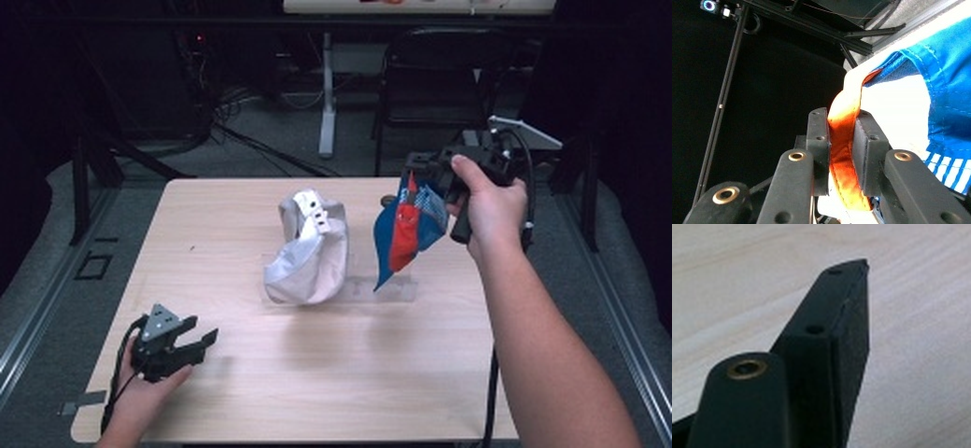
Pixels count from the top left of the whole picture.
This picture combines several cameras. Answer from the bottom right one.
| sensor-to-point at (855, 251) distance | 17.6 centimetres. |
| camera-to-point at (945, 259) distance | 16.6 centimetres. |
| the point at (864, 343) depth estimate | 11.0 centimetres. |
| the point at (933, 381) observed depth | 14.5 centimetres. |
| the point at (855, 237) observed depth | 18.0 centimetres. |
